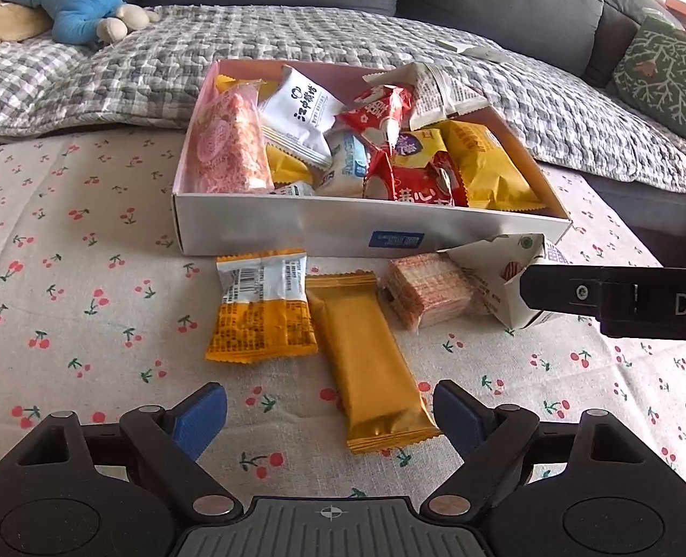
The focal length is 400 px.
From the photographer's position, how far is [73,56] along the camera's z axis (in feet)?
1.412

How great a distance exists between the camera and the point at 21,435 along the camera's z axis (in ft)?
0.427

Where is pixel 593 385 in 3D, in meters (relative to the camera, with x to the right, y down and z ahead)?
(0.149, 0.062, 0.199)

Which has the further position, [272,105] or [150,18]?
[150,18]

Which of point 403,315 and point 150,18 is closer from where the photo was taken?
point 403,315

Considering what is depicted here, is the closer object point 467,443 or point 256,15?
point 467,443

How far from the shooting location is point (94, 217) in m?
0.241

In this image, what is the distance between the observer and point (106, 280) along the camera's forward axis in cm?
20.5

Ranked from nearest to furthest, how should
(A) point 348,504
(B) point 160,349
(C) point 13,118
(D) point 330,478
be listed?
(A) point 348,504 < (D) point 330,478 < (B) point 160,349 < (C) point 13,118

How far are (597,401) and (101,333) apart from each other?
274 millimetres

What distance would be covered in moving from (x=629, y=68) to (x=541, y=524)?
1217 millimetres

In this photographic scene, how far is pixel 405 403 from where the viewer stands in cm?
16.1

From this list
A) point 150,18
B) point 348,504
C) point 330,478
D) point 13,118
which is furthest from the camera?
point 150,18

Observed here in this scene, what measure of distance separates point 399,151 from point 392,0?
719 millimetres

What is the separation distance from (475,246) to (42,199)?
31.1cm

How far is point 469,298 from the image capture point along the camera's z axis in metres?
0.210

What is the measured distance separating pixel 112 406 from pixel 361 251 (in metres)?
0.160

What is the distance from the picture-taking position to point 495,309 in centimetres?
21.3

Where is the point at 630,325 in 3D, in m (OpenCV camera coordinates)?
(0.088, 0.014, 0.100)

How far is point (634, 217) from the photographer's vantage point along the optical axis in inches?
20.74

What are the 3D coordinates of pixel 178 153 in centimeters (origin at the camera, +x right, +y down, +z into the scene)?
(-14.0, -10.8, 31.4)

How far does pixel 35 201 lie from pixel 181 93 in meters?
0.170

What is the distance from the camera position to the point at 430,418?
0.552ft
